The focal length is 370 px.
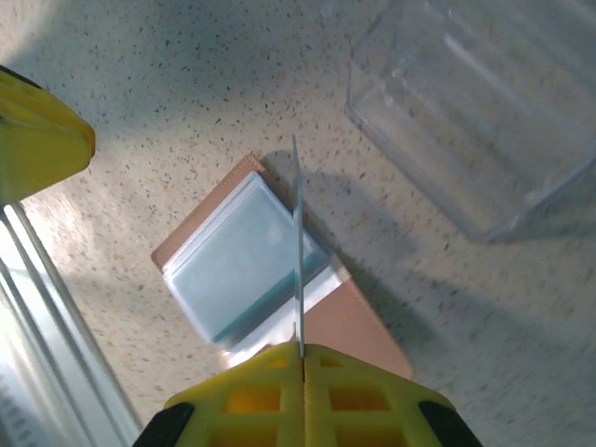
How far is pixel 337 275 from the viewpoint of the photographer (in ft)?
0.66

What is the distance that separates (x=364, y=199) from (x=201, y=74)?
0.463ft

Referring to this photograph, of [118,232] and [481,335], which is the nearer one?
[481,335]

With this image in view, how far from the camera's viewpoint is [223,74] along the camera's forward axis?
0.24 meters

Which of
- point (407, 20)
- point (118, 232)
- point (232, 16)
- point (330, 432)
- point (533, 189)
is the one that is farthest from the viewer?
point (118, 232)

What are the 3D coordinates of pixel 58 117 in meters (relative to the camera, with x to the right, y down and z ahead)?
(-0.106, -0.048, 0.159)

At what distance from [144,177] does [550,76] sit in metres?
0.25

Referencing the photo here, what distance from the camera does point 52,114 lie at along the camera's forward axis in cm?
15.9

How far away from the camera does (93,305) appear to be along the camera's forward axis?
0.924 ft

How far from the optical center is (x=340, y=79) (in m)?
0.21

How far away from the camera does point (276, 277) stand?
0.21m

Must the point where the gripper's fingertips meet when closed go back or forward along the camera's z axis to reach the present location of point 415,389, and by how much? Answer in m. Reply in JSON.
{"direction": "back", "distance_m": 0.027}

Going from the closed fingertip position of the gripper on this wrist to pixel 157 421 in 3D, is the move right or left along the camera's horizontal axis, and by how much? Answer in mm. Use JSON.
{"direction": "left", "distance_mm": 24}

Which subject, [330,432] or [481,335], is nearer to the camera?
[330,432]

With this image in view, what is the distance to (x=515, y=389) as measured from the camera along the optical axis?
0.593 ft

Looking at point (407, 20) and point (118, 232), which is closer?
point (407, 20)

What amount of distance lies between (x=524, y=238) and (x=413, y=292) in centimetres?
6.1

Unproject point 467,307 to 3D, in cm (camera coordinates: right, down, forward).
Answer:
(8.7, 4.2, 18.9)

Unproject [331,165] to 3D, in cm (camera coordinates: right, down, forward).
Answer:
(1.9, -3.6, 21.4)

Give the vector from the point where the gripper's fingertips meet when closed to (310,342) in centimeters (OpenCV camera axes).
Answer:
(0.5, 3.1, 11.4)

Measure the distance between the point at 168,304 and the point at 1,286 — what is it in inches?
6.99

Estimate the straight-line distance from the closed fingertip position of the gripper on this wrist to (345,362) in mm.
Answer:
18

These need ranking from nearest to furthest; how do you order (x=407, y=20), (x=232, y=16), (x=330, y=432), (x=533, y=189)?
1. (x=330, y=432)
2. (x=533, y=189)
3. (x=407, y=20)
4. (x=232, y=16)

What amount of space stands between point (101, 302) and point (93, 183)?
0.09 meters

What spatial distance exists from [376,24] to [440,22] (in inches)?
1.33

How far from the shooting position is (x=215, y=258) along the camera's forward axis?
8.88 inches

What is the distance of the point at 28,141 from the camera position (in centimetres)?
13.6
